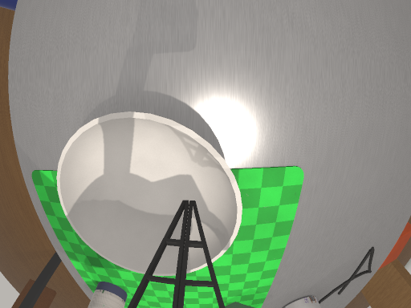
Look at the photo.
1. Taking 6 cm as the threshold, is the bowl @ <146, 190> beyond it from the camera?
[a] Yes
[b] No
a
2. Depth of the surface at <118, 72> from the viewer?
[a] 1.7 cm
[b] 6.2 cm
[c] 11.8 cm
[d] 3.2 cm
c
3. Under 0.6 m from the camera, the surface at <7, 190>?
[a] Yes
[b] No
b
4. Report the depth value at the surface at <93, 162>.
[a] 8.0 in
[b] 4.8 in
b
